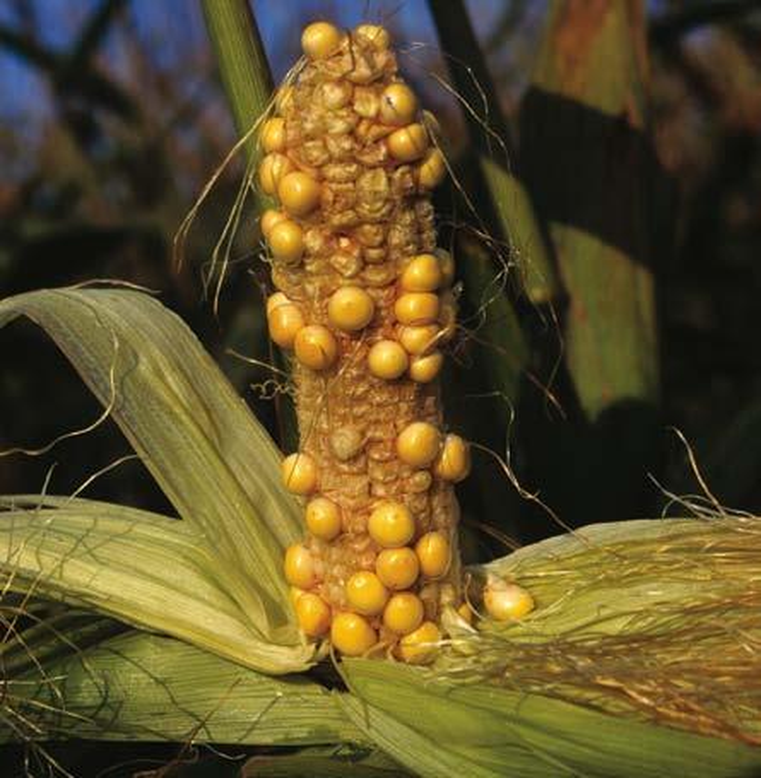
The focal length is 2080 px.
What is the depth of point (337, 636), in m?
0.475
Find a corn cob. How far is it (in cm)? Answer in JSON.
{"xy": [361, 346], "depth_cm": 46.3}
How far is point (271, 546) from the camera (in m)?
0.495
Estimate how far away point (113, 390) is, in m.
0.488
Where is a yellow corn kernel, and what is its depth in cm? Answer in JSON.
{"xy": [507, 601], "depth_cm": 49.5}
